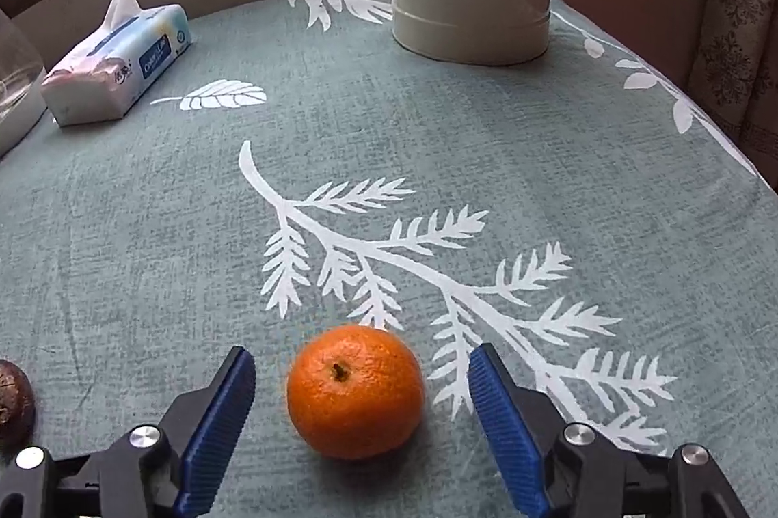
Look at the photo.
[request] If the robot grabbed at the view's centre and missed the tissue pack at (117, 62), on which side of the tissue pack did that attempt land, left or right?
[reply] right
[request] Adding atmospheric haze in post, where far objects fade toward gray, which of the tissue pack or the orange at (356, 380) would fade more toward gray?
[reply] the tissue pack
[request] With pixel x growing to the right, is the x of the orange at (356, 380) minus the x of the tissue pack negative or positive?
[reply] positive
[request] Suppose the image is a map with north at the bottom. Is the tissue pack north of the orange at (356, 380)?
[reply] no
[request] Stretching a string straight from the camera to each, which of the tissue pack or the orange at (356, 380) needs more string?
[reply] the tissue pack
[request] If this picture were rotated 90 degrees counterclockwise, which of the tissue pack or the orange at (356, 380) would be further left?
[reply] the tissue pack
